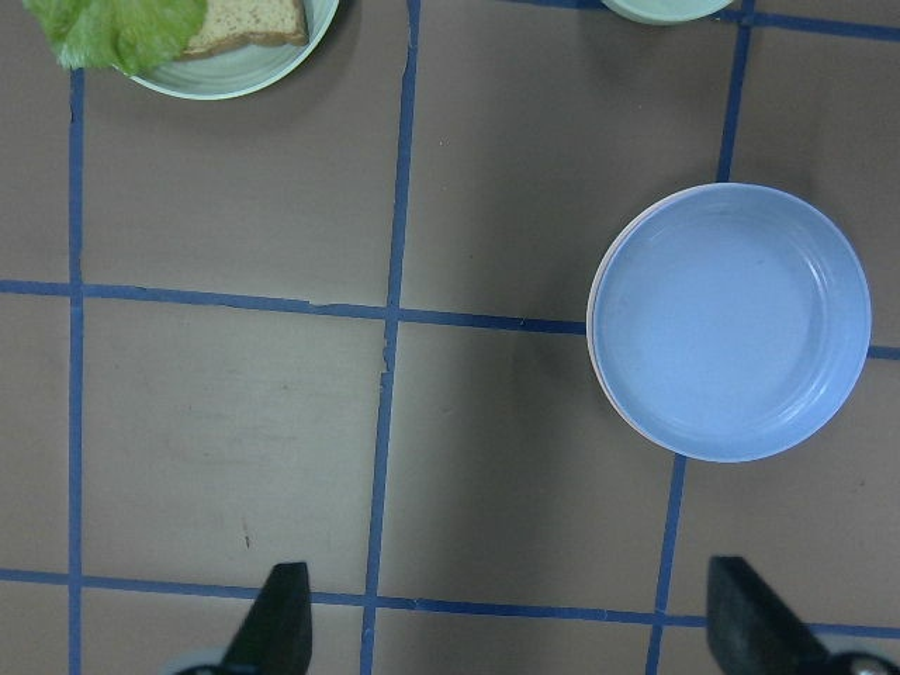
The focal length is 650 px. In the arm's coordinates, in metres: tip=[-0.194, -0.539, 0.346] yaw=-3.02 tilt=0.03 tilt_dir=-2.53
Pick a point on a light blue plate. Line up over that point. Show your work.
Light blue plate: at (729, 308)
Spot straight below the gripper: (460, 369)
Error right in the picture ~ 0.210 m
Error up in the picture ~ 0.043 m
Picture right, in the arm's axes = (cos(yaw), sin(yaw)) = (cos(-3.02), sin(-3.02)) = (-0.993, -0.121)
Picture up, in the arm's axes = (-sin(yaw), cos(yaw)) = (0.121, -0.993)
Move = error right * picture right + error up * picture up = 0.210 * (-0.993, -0.121) + 0.043 * (0.121, -0.993) = (-0.203, -0.068) m
Target = tip + move = (-0.194, -0.539) + (-0.203, -0.068) = (-0.397, -0.607) m
Distance to move = sqrt((-0.203)**2 + (-0.068)**2) = 0.214 m
Lined up already (within 0.02 m)? 0.214 >= 0.02, so no
